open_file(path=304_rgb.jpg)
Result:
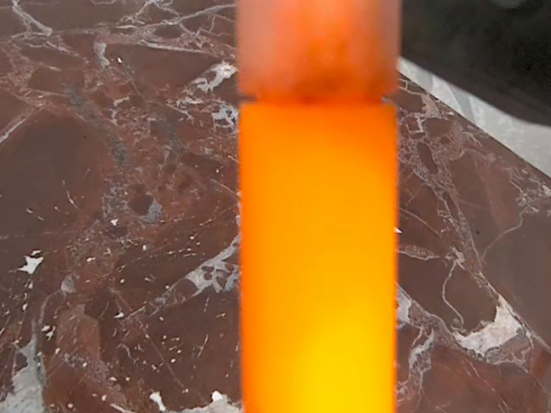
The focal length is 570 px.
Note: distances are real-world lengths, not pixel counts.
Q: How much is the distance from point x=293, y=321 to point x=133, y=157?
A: roughly 0.364 meters
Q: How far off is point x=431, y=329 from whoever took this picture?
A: Point x=431, y=329 sits about 0.372 meters away.
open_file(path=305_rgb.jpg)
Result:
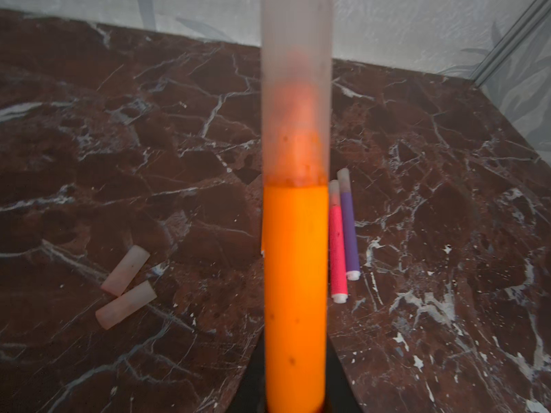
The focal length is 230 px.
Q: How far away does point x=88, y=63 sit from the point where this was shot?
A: About 0.316 meters from the camera.
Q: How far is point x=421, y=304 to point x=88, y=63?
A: Estimated: 0.483 meters.
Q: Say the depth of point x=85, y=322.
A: The camera is 0.185 meters from point x=85, y=322.
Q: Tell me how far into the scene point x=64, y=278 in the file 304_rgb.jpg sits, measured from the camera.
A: Depth: 0.325 meters.
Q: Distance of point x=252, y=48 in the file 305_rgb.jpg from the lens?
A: Point x=252, y=48 in the file 305_rgb.jpg sits about 0.415 meters away.
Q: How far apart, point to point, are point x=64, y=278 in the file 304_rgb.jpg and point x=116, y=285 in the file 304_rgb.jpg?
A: It comes to 0.027 meters.
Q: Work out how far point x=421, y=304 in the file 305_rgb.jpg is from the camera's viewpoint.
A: The depth is 0.238 meters.
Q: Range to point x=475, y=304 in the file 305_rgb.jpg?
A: It's about 0.251 meters away.
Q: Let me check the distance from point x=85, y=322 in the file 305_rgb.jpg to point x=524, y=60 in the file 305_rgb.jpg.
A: Estimated: 0.933 meters.
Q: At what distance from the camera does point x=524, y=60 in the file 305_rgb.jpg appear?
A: Estimated at 0.521 meters.
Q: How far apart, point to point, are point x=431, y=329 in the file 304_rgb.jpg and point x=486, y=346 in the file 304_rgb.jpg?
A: Roughly 0.040 meters in a straight line.
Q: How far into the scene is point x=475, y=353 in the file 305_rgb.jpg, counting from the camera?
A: Roughly 0.223 meters.
